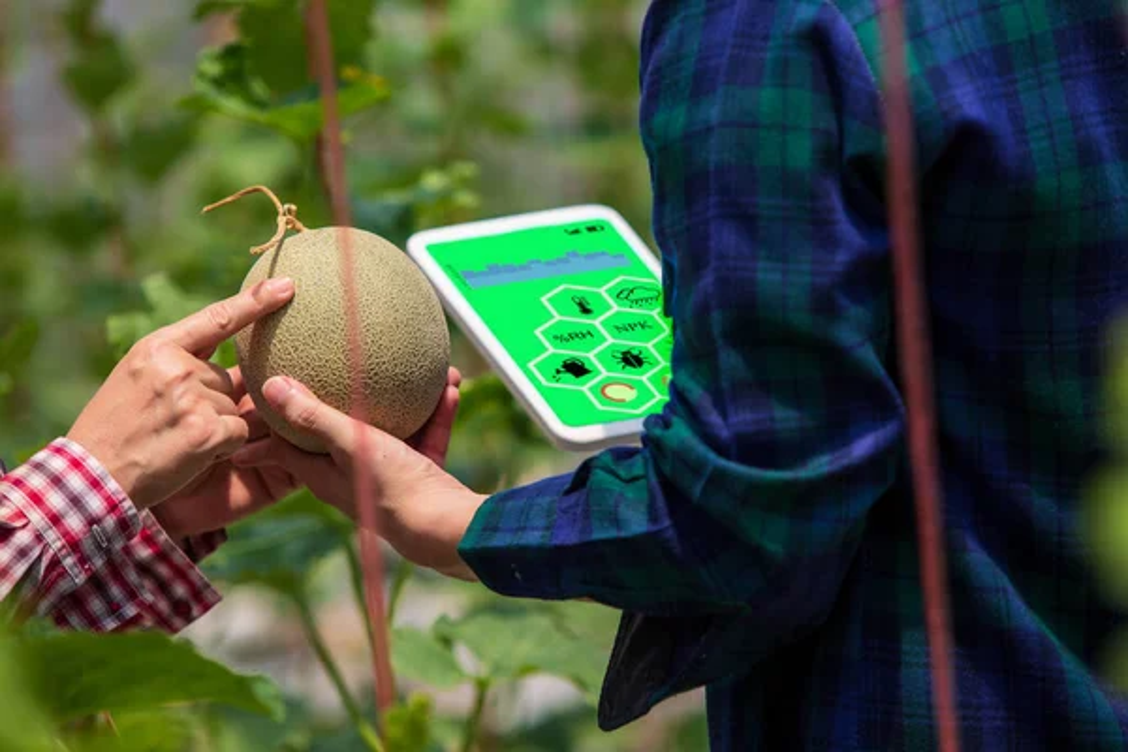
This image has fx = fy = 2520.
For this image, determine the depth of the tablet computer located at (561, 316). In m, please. 1.71 m
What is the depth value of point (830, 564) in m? 1.45 m
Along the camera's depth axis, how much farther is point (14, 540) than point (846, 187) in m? 0.25 m
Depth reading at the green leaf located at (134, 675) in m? 1.35 m
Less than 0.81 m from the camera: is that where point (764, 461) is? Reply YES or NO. NO
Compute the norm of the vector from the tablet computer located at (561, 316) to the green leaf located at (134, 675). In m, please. 0.47 m
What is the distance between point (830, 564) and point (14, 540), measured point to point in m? 0.56 m
